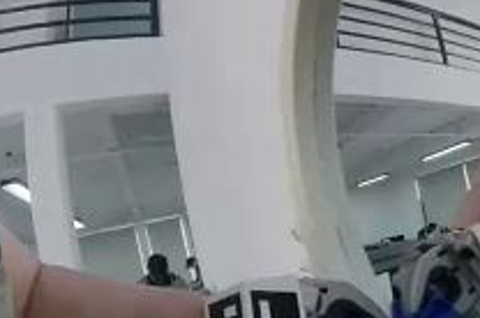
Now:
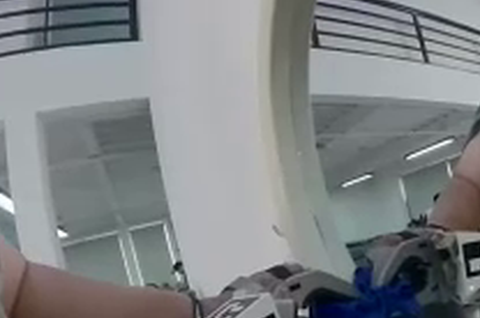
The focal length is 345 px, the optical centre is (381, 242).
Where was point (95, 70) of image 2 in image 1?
[115, 65]
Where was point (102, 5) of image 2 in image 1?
[123, 0]
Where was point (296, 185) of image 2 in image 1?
[317, 190]
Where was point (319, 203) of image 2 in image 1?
[341, 211]
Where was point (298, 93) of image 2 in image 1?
[322, 94]
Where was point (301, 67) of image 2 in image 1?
[325, 68]
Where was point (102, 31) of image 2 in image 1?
[123, 25]
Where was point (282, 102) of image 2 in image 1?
[305, 103]
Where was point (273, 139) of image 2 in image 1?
[294, 141]
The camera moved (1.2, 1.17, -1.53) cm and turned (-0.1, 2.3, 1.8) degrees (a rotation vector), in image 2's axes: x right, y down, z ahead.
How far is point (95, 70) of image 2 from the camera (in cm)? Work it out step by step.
Same point in image 1: (115, 65)
Lens distortion: too large to triangulate
Depth by eye ≈ 193.2 cm
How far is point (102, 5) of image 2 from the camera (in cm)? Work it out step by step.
Same point in image 1: (123, 0)
Lens distortion: too large to triangulate
Depth by eye ≈ 203.5 cm
